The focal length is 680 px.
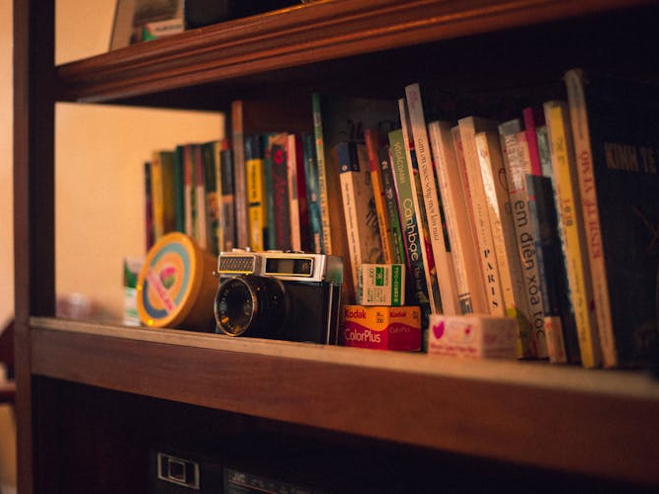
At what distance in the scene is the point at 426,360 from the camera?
0.63m

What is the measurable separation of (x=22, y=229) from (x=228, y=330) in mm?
438

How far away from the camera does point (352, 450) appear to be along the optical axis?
1082 millimetres

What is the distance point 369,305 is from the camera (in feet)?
2.76

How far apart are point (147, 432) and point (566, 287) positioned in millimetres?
771

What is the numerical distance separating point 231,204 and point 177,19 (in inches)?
16.2

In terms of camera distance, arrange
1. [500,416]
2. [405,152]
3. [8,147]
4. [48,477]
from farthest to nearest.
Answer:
[8,147]
[48,477]
[405,152]
[500,416]

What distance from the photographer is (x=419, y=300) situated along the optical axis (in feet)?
2.75

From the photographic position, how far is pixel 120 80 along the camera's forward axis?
1.02 m

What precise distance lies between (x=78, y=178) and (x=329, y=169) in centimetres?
137

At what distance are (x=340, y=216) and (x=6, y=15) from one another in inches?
74.4

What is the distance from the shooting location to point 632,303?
0.67 m

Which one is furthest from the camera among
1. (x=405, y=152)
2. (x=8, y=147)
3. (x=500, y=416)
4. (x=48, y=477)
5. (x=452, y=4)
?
(x=8, y=147)

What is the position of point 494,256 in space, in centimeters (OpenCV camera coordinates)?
(19, 1, 77)

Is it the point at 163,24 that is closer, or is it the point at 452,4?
the point at 452,4

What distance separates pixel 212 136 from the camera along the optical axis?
5.71 feet

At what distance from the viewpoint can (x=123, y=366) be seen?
0.92 metres

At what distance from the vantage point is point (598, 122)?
673mm

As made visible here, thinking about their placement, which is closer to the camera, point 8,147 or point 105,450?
point 105,450

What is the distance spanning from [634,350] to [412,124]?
0.35 meters

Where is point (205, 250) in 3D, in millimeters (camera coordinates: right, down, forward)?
(-205, 6, 1122)

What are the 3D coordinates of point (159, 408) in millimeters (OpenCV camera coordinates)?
(-291, 277, 1164)

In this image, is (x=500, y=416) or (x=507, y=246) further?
(x=507, y=246)
